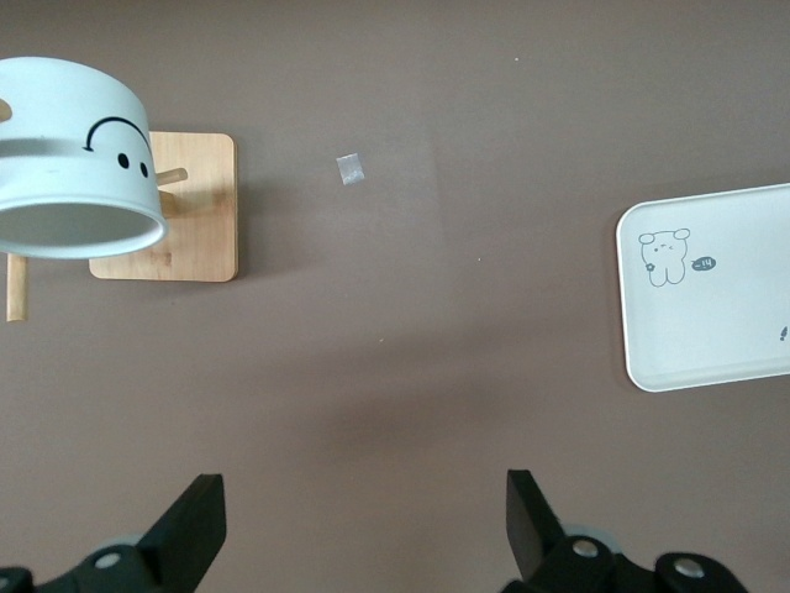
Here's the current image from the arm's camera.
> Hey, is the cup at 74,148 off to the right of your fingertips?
No
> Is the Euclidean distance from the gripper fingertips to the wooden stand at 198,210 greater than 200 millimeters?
Yes
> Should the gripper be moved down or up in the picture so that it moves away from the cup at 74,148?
Down
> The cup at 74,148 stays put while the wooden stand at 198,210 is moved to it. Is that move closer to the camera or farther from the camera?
Closer
